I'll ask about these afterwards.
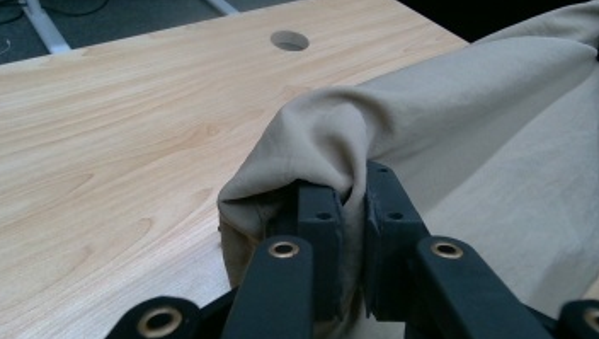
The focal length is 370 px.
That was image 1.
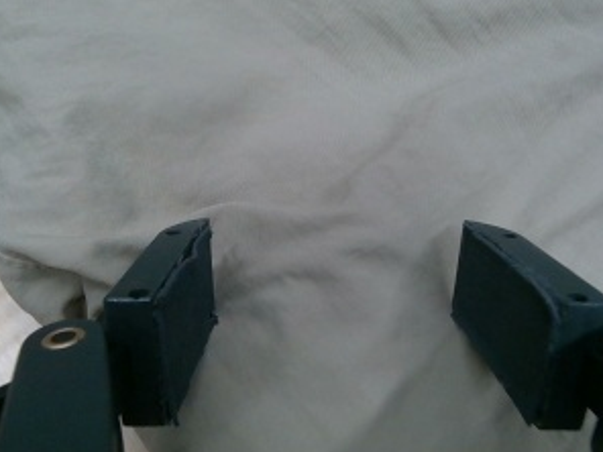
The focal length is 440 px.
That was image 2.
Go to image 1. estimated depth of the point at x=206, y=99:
14.6 inches
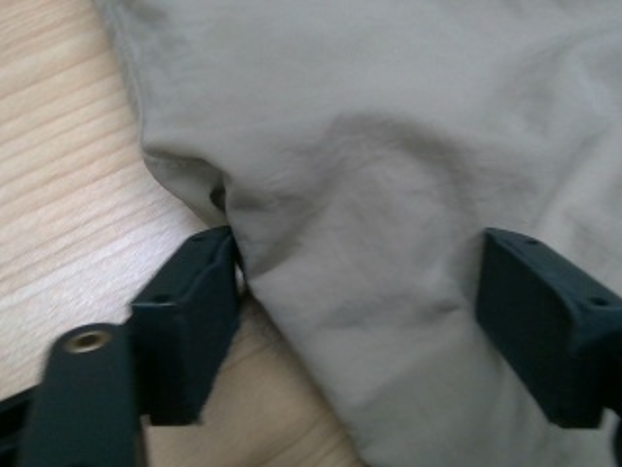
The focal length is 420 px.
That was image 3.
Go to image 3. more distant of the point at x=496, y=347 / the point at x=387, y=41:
The point at x=387, y=41
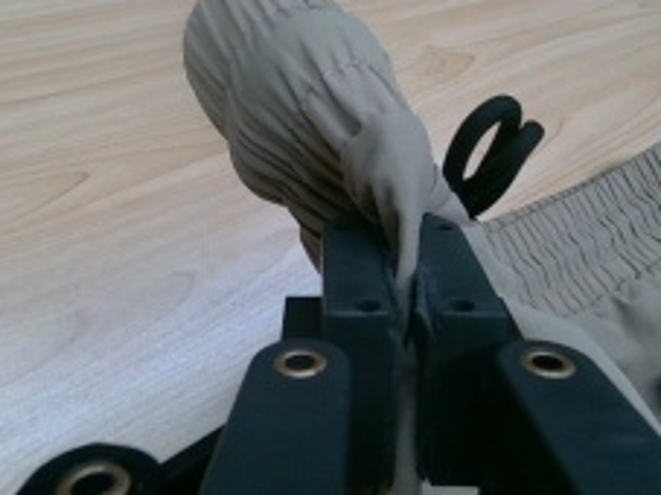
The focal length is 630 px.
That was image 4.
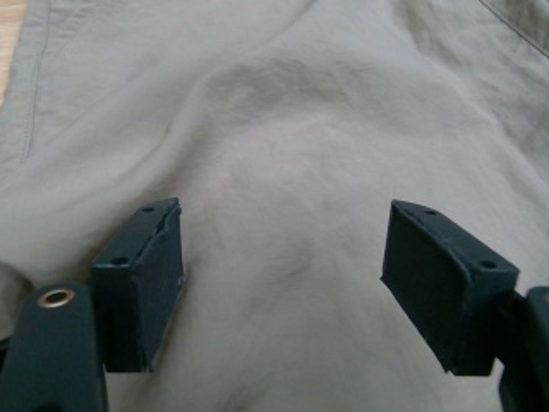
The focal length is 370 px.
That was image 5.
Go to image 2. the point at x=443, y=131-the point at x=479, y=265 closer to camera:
The point at x=479, y=265
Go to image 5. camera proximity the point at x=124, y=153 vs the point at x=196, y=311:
The point at x=196, y=311
